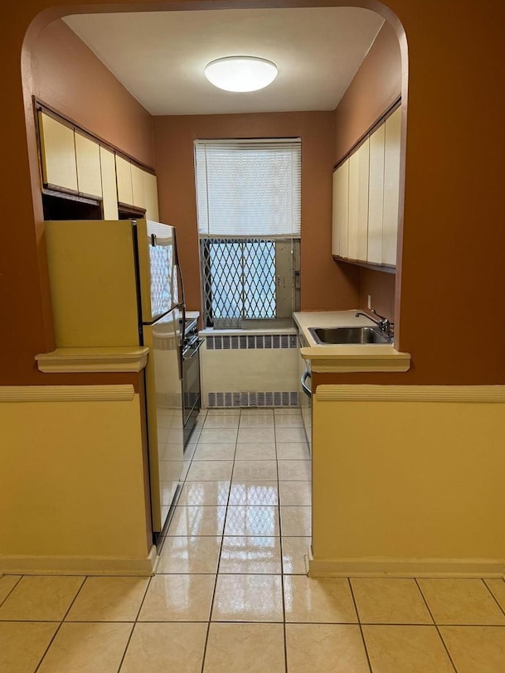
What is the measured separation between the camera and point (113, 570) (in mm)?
2174

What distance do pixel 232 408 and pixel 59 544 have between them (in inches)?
89.3

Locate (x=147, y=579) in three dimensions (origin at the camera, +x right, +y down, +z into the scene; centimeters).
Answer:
(-49, 112, 214)

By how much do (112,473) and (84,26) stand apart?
232 centimetres

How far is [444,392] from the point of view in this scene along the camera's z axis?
2002 millimetres

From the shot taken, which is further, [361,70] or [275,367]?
[275,367]

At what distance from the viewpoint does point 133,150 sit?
3551 mm

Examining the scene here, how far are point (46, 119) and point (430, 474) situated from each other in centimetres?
237

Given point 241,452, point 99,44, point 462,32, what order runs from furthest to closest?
point 241,452 → point 99,44 → point 462,32

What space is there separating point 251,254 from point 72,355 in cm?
258

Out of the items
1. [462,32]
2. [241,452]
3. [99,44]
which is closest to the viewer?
[462,32]

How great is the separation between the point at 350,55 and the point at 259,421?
2.80m

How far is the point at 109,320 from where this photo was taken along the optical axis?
2.10 metres

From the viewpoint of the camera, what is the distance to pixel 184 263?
426cm

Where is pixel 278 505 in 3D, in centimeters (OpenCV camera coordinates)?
(15, 100, 273)

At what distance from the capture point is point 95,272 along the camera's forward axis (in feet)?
6.76

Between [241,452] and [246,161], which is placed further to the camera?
[246,161]

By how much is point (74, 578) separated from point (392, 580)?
57.4 inches

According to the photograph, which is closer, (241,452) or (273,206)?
(241,452)

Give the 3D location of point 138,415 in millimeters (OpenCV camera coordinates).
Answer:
(-515, 358, 2098)

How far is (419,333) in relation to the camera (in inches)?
77.4

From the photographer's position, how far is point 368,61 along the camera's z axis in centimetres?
286

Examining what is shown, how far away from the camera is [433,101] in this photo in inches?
71.1
